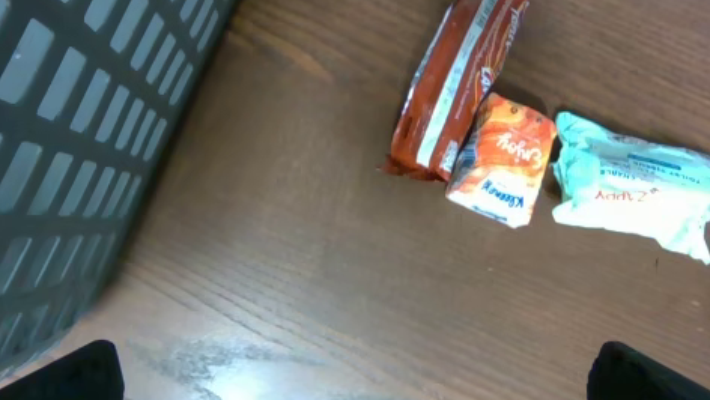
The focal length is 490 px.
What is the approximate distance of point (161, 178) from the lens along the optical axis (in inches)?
13.15

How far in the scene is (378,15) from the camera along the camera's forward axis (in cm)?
34.8

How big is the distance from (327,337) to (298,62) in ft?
0.627

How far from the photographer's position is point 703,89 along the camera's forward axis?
0.350 m

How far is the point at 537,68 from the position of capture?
0.348 meters

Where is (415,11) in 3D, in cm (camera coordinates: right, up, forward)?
(4.4, 13.6, 35.0)

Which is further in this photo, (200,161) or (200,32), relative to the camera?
(200,161)

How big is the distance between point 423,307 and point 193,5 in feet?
0.760

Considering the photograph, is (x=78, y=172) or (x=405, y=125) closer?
(x=78, y=172)

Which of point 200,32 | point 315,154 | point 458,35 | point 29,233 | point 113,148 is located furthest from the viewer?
point 315,154

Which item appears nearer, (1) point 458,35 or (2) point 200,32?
(2) point 200,32

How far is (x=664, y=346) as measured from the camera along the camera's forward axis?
333mm

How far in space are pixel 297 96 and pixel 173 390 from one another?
214mm

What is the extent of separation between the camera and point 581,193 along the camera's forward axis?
0.309 m

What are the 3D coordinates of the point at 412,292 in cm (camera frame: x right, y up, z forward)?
(3.9, -6.3, 33.2)

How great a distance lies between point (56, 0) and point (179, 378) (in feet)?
0.822

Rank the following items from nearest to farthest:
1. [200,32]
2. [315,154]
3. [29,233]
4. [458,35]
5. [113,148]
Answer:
[29,233] → [113,148] → [200,32] → [458,35] → [315,154]

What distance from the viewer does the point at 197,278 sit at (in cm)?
32.9

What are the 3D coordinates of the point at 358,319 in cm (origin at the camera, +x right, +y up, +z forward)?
(0.2, -8.0, 32.9)

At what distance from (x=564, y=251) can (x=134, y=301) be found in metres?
0.295

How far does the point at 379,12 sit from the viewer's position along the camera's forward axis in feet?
1.144

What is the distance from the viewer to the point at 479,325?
33.1 centimetres

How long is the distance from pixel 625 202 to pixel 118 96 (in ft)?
0.950
